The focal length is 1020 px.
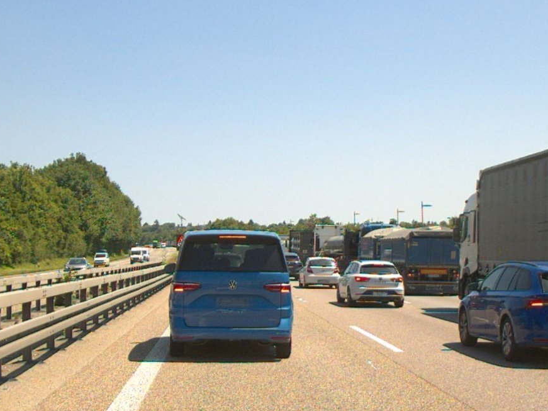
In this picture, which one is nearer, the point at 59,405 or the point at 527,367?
the point at 59,405

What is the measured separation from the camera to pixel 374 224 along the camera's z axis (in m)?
56.6

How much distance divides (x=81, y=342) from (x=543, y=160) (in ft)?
39.3

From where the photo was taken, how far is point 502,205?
2749 cm

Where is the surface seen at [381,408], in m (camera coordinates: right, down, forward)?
(1.12, 2.02, 10.59)

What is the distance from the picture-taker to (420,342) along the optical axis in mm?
19002

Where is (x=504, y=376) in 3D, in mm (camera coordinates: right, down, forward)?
(3036, 2158, 13430)

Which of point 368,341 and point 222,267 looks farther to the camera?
point 368,341

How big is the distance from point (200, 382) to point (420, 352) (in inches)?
218

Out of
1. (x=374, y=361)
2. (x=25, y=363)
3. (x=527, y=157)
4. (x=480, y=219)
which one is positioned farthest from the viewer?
(x=480, y=219)

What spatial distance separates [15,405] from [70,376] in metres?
2.47

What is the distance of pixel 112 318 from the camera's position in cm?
2536

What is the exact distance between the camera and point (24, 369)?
45.3 ft

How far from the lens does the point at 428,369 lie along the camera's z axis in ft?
47.0

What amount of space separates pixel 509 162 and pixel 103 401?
18218 mm

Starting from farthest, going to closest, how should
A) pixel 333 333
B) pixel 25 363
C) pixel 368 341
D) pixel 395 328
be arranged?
pixel 395 328, pixel 333 333, pixel 368 341, pixel 25 363

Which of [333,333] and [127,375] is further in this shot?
[333,333]

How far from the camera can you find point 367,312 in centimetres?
2921

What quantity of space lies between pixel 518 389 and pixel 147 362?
5562mm

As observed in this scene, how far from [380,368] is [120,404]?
16.2ft

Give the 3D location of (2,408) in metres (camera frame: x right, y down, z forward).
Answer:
(-2.79, 1.98, 10.27)

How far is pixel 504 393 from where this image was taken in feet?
38.7

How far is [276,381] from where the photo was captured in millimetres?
12716
